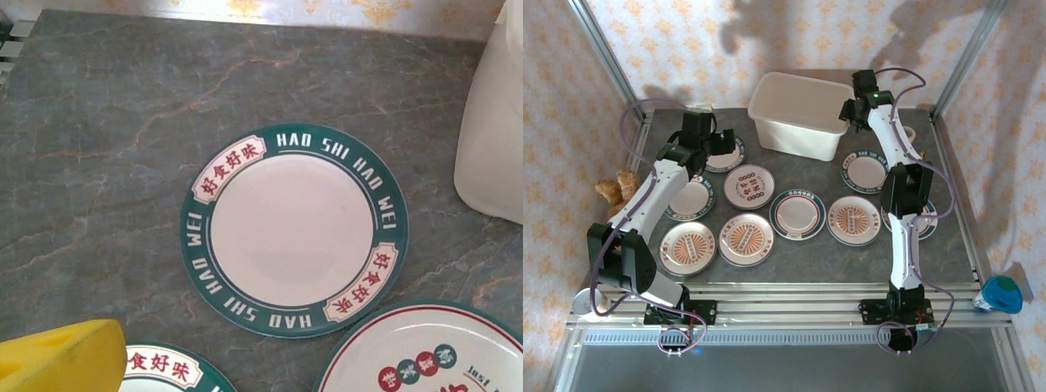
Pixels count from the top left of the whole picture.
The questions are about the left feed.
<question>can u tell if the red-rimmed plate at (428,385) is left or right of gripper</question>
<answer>Relative to the gripper, the red-rimmed plate at (428,385) is on the right.</answer>
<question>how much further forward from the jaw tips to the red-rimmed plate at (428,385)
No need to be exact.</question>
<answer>Moving straight along its axis, the tool tip reaches the level of the red-rimmed plate at (428,385) after 13 centimetres.</answer>
